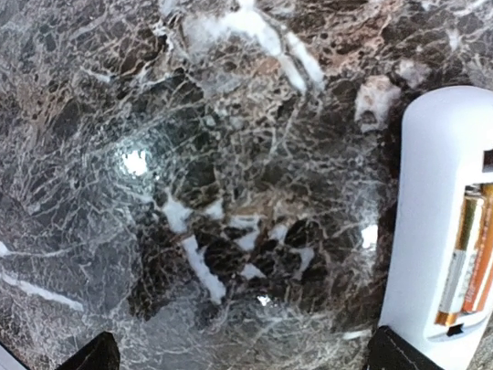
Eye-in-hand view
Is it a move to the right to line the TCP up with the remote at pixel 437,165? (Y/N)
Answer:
Y
